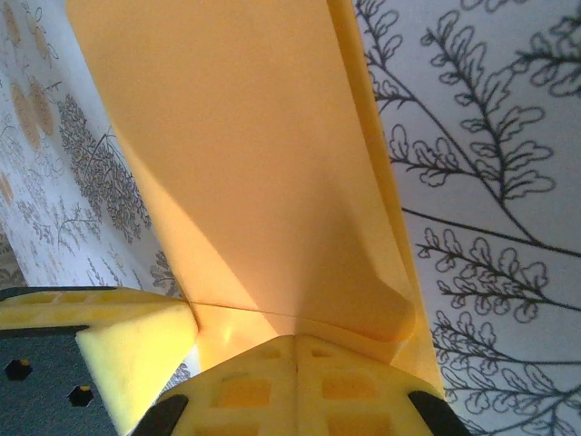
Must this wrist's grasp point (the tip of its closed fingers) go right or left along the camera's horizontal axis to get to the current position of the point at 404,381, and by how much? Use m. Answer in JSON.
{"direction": "right", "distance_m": 0.020}

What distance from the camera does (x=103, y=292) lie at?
0.442 ft

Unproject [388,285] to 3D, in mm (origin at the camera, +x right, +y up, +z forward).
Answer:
(18, -13, 66)

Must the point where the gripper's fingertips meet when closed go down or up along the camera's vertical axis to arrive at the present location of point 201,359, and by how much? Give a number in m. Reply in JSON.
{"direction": "down", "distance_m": 0.020}

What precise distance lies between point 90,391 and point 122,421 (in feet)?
0.04

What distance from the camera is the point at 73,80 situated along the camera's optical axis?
141 mm

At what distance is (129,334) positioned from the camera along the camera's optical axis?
10.6 cm

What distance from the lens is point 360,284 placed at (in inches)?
2.79

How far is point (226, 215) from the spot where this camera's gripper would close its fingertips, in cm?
4.1

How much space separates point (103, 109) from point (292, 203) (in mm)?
95

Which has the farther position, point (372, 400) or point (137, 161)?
point (137, 161)

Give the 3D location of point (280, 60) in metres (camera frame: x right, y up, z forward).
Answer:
(-0.002, 0.030, 0.067)

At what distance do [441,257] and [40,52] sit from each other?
0.19 meters

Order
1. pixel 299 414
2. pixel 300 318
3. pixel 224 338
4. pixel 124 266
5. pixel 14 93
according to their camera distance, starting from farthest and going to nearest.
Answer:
pixel 14 93 → pixel 124 266 → pixel 224 338 → pixel 300 318 → pixel 299 414

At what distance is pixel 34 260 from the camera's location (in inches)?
14.85

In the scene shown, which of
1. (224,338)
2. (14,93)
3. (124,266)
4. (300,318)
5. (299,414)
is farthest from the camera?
(14,93)

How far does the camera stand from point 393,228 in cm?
6.2

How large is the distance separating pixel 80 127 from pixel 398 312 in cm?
15.4

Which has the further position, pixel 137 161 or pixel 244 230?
pixel 137 161

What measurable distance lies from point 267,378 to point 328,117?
0.168 feet

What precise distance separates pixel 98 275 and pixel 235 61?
0.618ft

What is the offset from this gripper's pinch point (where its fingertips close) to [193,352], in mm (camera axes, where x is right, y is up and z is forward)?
(-43, -21, 54)

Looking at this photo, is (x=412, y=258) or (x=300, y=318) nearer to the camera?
(x=412, y=258)

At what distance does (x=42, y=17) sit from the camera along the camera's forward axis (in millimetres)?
142

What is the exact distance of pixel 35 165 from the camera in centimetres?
23.3

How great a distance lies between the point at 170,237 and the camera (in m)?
0.12

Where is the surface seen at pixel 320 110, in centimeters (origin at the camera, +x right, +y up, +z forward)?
(0.5, 1.9, 6.4)
